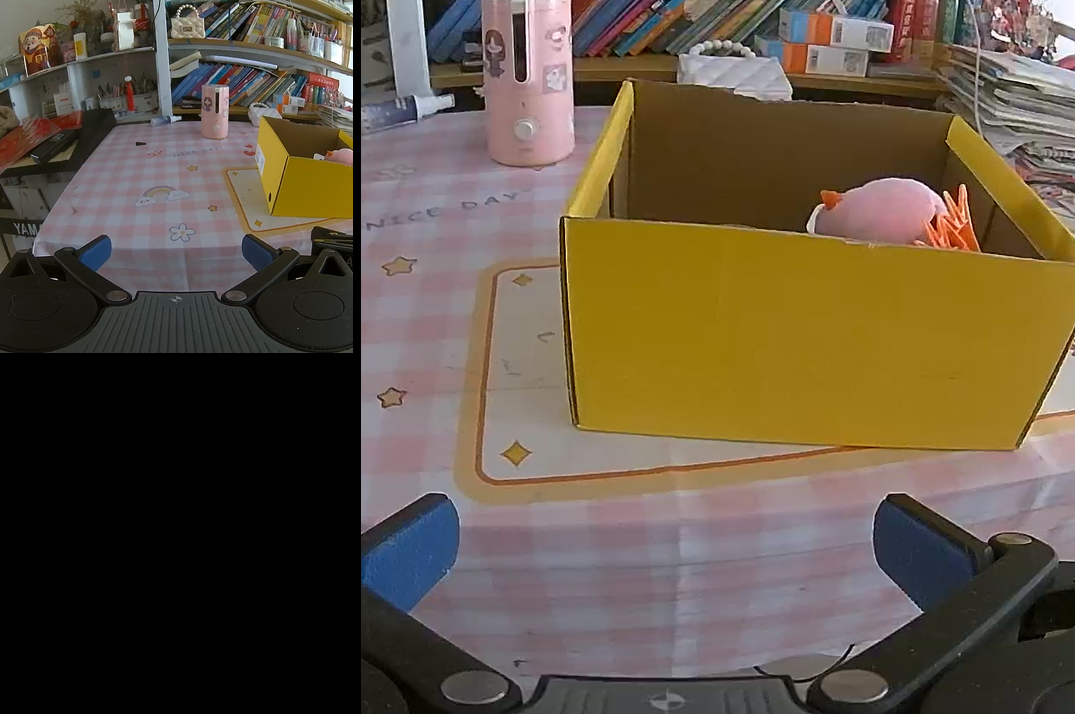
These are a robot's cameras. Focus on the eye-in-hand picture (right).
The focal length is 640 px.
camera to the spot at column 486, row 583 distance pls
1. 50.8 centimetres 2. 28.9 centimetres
2
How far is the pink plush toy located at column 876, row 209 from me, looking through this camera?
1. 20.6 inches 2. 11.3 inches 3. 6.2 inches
2
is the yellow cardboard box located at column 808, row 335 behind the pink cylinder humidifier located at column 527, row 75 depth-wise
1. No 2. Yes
1
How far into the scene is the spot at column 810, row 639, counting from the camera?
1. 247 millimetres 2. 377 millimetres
2
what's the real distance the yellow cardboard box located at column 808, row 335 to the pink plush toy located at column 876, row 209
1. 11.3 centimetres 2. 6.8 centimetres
2
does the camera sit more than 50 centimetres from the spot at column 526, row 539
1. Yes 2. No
2
